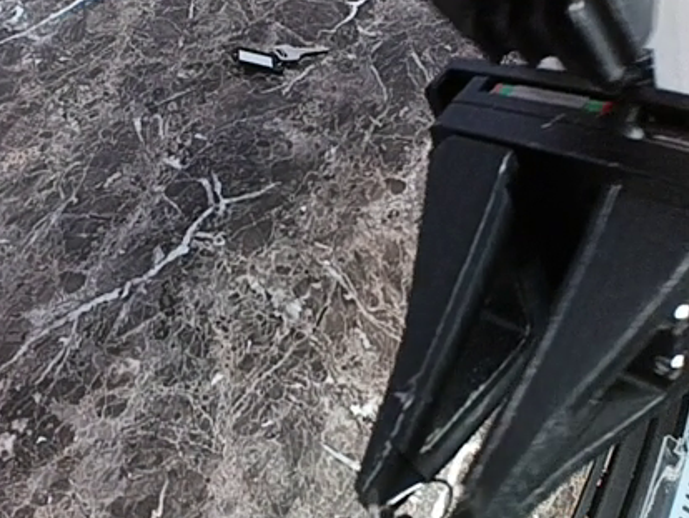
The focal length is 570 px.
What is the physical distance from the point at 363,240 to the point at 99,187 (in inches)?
7.55

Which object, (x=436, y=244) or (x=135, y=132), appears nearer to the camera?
(x=436, y=244)

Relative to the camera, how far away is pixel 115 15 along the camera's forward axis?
443mm

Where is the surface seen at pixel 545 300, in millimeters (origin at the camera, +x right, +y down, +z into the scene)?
(42, 9, 116)

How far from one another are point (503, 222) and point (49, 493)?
0.296 m

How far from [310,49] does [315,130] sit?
3.68 inches

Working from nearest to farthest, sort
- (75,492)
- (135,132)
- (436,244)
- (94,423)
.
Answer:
(436,244) → (75,492) → (94,423) → (135,132)

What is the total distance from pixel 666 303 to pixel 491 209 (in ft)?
0.128

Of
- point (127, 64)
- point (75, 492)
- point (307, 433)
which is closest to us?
point (75, 492)

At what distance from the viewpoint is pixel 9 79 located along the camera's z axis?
1.268 feet

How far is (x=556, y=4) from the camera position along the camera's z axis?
7.5 centimetres

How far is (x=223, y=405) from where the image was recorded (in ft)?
1.087

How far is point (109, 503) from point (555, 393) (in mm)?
281

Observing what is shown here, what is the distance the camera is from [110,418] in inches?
12.13

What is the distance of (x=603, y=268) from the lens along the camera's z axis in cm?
9.6

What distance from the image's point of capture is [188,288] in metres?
0.358

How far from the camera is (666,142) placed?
10.3cm

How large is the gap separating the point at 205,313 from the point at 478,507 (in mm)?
279

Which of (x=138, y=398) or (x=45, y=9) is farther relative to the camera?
(x=45, y=9)

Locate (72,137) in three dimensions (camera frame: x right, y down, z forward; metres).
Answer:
(-0.200, -0.087, 0.381)

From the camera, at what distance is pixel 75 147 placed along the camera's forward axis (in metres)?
0.378

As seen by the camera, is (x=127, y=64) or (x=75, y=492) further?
(x=127, y=64)

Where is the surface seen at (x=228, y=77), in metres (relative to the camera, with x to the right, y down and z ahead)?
(-0.095, -0.147, 0.444)
